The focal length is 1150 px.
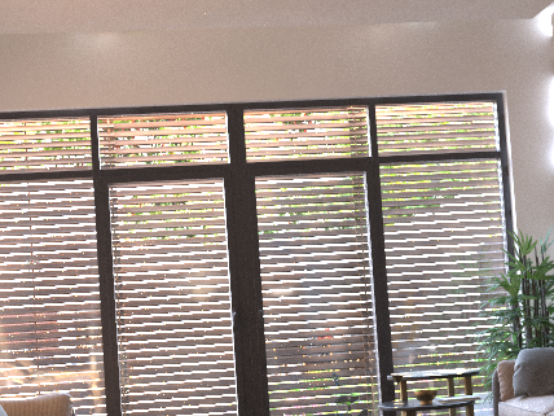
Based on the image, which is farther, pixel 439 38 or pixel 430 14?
pixel 439 38

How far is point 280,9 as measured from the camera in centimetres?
860

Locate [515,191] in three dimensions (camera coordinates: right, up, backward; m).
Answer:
(2.00, 0.14, -9.53)

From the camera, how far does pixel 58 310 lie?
362 inches

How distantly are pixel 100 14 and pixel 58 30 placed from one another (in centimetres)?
52

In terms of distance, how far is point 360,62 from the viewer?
9.49 meters

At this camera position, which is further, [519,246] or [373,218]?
[373,218]

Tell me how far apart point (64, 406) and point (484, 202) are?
4.01 m

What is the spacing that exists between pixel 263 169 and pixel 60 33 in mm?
1942

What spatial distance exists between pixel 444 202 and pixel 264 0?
2.46 metres

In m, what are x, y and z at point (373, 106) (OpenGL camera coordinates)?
(0.81, 0.84, -9.58)

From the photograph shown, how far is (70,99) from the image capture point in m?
9.21

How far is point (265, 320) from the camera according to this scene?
9376 mm

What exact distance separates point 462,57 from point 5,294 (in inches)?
166

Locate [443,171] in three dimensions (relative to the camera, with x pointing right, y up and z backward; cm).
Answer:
(141, 30, -966)

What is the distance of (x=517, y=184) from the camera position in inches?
376

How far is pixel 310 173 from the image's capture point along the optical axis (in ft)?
31.0

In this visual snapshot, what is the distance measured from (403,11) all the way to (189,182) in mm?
2202

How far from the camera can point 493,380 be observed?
26.9 feet

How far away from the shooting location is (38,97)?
30.1ft
